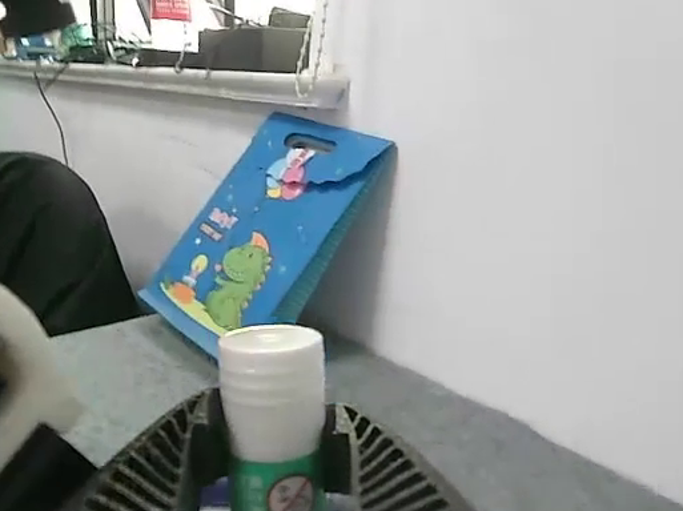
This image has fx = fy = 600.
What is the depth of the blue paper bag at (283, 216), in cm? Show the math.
Real size ≈ 28.9 cm
Opposite edges: (192, 341), (347, 129)
Size in pixels = √((347 - 192)² + (341 - 129)²) = 263 px
Depth = focal length · real size / size in pixels = 600 · 28.9 / 263 = 65.9 cm
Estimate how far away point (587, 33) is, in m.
0.448
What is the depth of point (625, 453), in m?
0.463
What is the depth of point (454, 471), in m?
0.442
